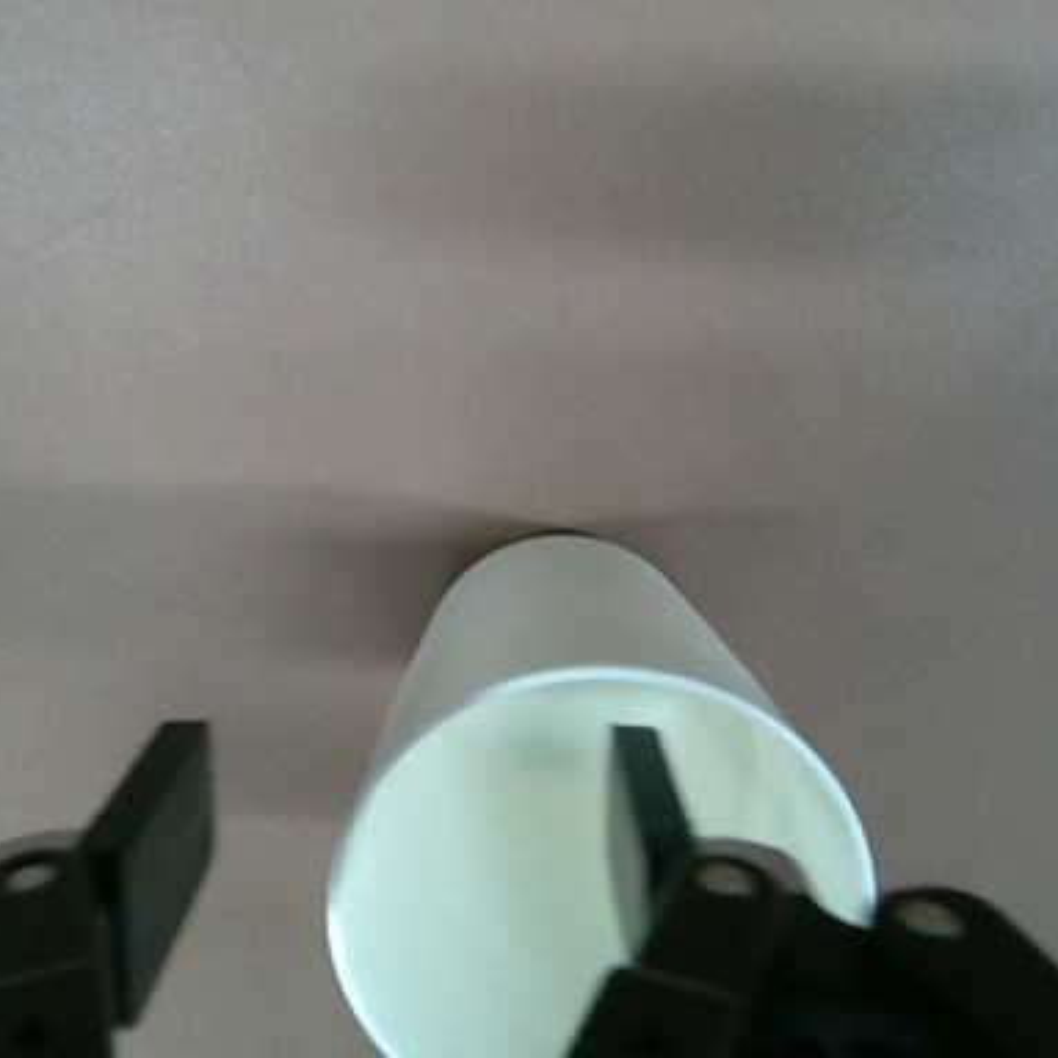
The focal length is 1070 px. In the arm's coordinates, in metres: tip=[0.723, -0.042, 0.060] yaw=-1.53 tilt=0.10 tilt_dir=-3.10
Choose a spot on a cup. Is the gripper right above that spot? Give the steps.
Cup: at (473, 907)
Going straight down, the gripper lands at: (424, 641)
Offset right in the picture ≈ 0.010 m
Offset up in the picture ≈ -0.029 m
Picture right, in the arm's axes = (cos(yaw), sin(yaw)) = (cos(-1.53), sin(-1.53)) = (0.041, -0.999)
Picture up, in the arm's axes = (-sin(yaw), cos(yaw)) = (0.999, 0.041)
Move = offset right × picture right + offset up × picture up = 0.010 × (0.041, -0.999) + (-0.029) × (0.999, 0.041) = (-0.029, -0.011) m
New position = tip + move = (0.723, -0.042) + (-0.029, -0.011) = (0.694, -0.053) m
Distance to move = √((-0.029)² + (-0.011)²) = 0.031 m
Lined up (within 0.02 m)? 0.031 ≥ 0.02, so no
